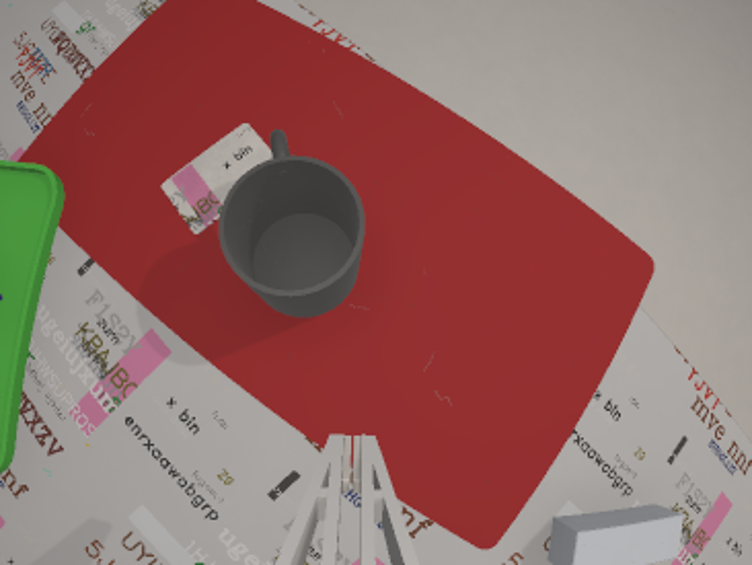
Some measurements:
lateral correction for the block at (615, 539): Right
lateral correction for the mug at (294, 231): Left
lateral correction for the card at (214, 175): Left
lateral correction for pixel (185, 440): Left
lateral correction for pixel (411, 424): Right
